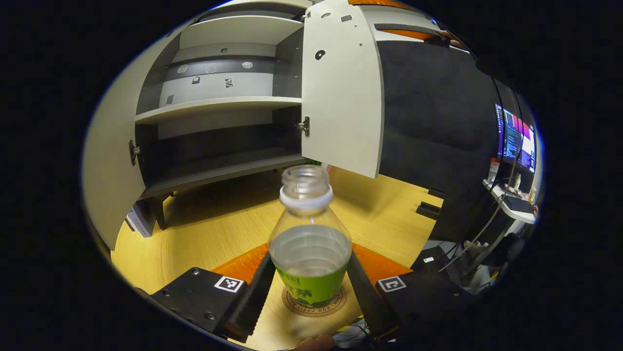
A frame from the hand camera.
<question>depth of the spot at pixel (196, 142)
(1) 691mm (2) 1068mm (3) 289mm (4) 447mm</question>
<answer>(4)</answer>
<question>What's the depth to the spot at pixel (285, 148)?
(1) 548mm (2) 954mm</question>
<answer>(1)</answer>
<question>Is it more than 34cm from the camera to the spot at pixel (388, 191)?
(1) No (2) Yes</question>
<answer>(2)</answer>
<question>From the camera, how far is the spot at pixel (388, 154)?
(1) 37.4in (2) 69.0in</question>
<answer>(1)</answer>
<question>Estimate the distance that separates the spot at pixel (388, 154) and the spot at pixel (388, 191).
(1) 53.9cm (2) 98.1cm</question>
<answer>(1)</answer>
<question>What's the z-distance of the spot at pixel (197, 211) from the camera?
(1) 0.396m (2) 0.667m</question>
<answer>(1)</answer>
